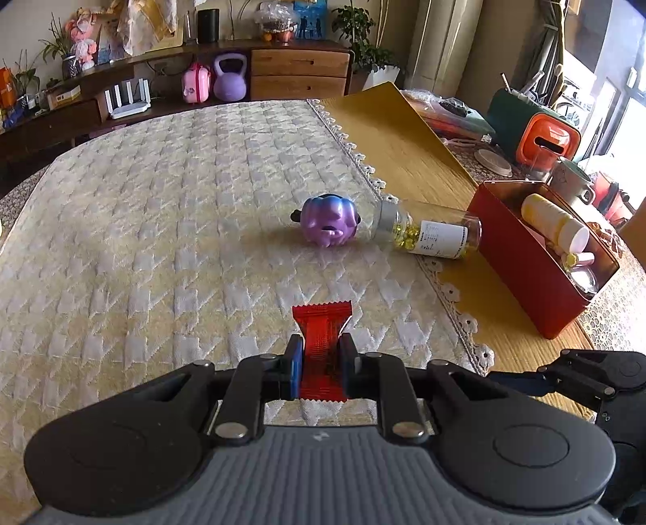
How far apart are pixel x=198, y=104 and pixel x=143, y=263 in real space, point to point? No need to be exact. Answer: roughly 56 inches
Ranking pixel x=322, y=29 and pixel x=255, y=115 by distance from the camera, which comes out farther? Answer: pixel x=322, y=29
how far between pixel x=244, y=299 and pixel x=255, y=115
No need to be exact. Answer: roughly 16 inches
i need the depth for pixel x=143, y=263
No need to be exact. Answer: roughly 10 inches
